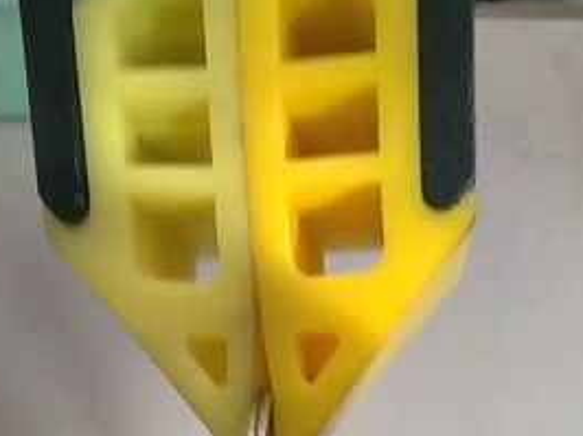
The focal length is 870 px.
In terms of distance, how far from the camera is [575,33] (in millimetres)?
614

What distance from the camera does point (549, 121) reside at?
1.701 ft

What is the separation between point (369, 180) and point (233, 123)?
0.054ft

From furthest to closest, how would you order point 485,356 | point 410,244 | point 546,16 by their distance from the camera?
point 546,16 → point 485,356 → point 410,244

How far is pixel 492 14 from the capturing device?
0.666m

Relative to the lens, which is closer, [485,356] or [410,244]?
[410,244]

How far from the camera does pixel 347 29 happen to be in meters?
0.101

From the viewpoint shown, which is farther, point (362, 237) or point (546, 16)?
point (546, 16)

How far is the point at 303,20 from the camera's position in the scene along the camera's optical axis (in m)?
0.099

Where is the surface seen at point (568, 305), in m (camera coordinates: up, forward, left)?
(-0.039, 0.387, -0.125)

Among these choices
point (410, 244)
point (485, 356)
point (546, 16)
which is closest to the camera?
point (410, 244)

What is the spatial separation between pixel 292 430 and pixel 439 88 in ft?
0.137

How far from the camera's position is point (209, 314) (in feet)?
0.325

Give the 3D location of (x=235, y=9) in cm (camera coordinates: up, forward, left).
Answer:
(2.3, 9.5, 0.6)

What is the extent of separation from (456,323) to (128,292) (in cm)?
30.0

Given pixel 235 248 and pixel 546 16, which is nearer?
pixel 235 248

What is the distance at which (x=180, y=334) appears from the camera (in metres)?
0.100

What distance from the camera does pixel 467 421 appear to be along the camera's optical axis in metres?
0.338

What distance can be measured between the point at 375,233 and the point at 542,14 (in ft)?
2.064

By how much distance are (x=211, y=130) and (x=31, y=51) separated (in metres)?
0.023

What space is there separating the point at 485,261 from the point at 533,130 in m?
0.130

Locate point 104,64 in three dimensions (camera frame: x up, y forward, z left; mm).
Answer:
(17, 97, 21)

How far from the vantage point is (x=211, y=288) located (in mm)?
98
